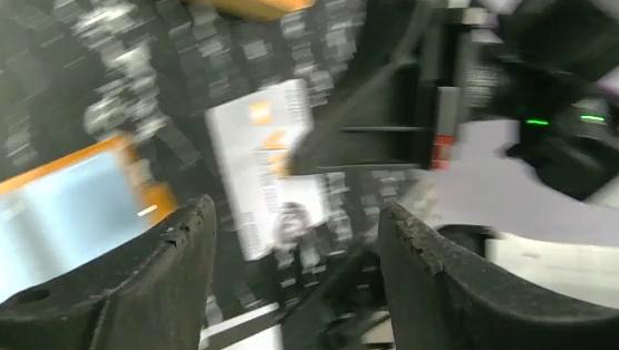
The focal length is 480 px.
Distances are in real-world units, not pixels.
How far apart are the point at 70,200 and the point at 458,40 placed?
0.785ft

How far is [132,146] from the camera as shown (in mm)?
331

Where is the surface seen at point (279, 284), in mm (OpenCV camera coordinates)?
(-28, 100, 449)

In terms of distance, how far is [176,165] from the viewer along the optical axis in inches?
14.30

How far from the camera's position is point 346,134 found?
0.270 meters

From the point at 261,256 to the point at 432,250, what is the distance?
0.347 m

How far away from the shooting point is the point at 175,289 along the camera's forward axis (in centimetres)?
10.0

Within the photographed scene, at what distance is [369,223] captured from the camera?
2.090ft

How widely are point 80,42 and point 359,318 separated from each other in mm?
384

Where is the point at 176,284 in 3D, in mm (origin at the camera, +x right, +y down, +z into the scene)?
(-28, 23, 102)

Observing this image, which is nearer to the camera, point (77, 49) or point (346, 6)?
point (77, 49)

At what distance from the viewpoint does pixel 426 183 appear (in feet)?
2.714

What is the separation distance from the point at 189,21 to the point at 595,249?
435 millimetres

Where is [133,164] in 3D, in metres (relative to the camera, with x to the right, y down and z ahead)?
(-0.121, -0.007, 0.328)

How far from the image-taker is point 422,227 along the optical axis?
11.2 cm

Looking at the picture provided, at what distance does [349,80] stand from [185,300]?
0.188 m

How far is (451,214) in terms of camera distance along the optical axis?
0.822 m

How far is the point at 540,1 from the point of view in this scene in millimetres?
287

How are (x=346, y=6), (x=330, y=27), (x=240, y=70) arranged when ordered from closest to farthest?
(x=240, y=70), (x=330, y=27), (x=346, y=6)

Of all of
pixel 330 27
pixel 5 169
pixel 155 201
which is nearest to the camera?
pixel 5 169

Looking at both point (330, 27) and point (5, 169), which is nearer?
point (5, 169)

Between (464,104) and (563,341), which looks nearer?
(563,341)
